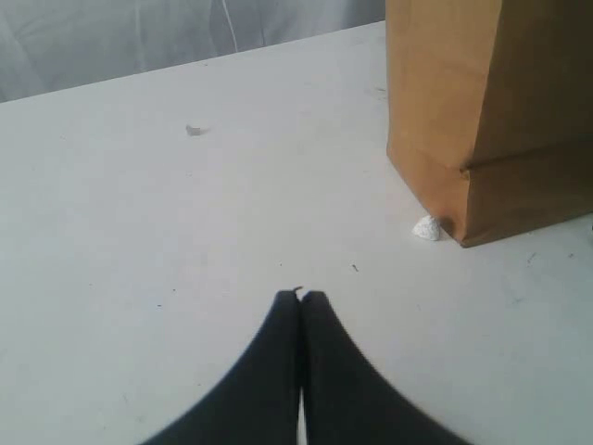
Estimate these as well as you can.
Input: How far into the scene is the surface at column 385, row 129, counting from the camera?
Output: 18.8 in
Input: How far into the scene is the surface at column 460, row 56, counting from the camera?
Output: 10.6 in
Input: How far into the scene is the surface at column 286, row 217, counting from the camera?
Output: 15.3 in
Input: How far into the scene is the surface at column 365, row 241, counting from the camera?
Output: 13.9 in
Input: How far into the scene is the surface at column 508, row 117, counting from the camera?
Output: 10.9 in
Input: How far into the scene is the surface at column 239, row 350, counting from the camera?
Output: 11.5 in
